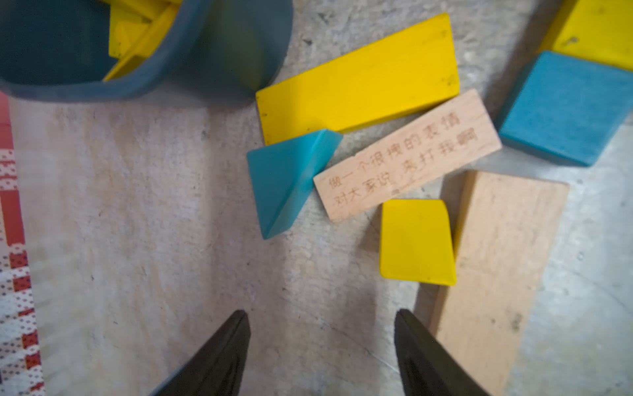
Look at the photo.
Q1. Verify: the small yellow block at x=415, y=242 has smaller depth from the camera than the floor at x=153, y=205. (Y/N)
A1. Y.

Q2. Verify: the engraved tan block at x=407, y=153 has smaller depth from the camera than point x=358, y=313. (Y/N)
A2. Y.

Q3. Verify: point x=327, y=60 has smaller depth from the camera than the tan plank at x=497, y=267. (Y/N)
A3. N.

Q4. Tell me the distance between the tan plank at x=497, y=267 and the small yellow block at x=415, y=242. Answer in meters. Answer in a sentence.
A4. The segment joining the tan plank at x=497, y=267 and the small yellow block at x=415, y=242 has a length of 0.031 m.

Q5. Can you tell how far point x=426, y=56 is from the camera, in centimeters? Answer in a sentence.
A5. The distance between the lens and point x=426, y=56 is 8.8 cm.

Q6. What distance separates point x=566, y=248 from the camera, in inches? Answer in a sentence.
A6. The estimated depth of point x=566, y=248 from the camera is 3.6 in.

